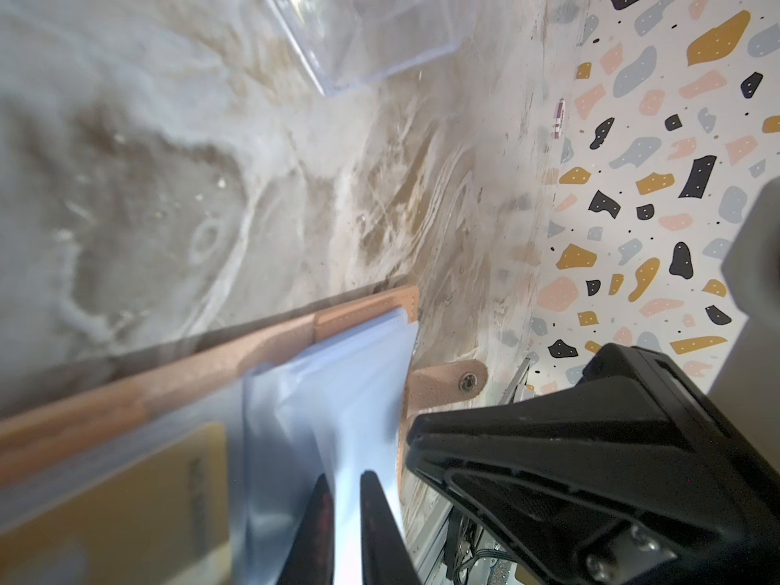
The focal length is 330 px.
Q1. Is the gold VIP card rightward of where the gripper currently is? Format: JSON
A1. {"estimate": false}

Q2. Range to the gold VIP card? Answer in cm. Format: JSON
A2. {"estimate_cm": 6.0}

